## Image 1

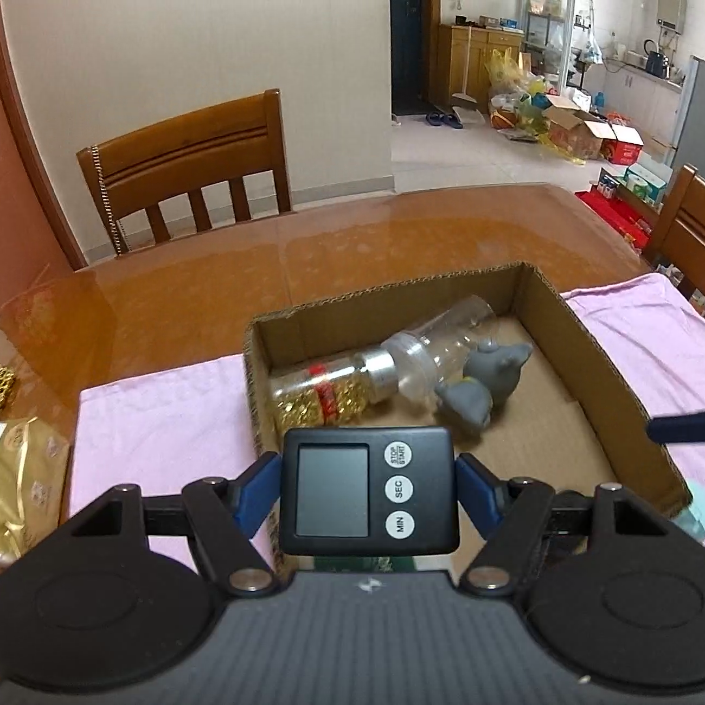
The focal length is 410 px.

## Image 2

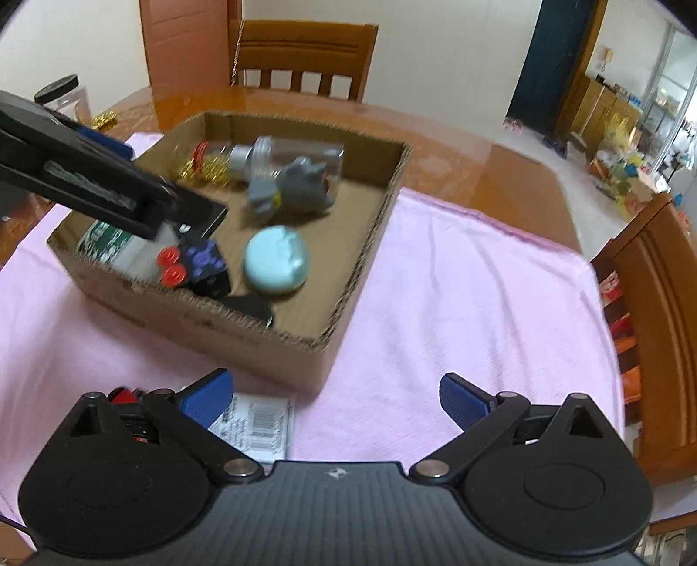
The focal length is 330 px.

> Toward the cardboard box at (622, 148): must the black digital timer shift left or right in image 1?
Right.
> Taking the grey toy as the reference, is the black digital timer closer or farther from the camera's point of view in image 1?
Closer.
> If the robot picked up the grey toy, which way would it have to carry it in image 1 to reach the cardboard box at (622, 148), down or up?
Up.
